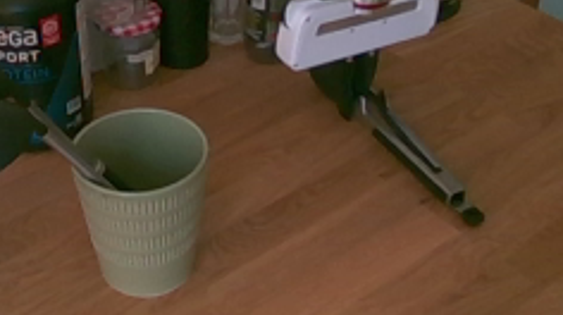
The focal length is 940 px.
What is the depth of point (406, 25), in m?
1.07
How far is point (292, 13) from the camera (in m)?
1.00
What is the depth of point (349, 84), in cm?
108.1
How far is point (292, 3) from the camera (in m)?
0.99
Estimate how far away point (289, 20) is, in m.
1.00
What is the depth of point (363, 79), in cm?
109.1
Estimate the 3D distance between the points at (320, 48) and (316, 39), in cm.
1.6
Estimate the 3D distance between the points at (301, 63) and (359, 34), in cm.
7.5
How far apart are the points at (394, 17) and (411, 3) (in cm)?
2.6
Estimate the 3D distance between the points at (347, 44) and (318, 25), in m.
0.05
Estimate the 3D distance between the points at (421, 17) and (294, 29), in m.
0.17
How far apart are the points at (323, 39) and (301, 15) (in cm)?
4.5
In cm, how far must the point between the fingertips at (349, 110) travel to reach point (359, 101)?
1.8
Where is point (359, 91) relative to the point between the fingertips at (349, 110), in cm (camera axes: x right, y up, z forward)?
0.9, 2.4, -1.4
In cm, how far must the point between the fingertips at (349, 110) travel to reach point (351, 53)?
9.8
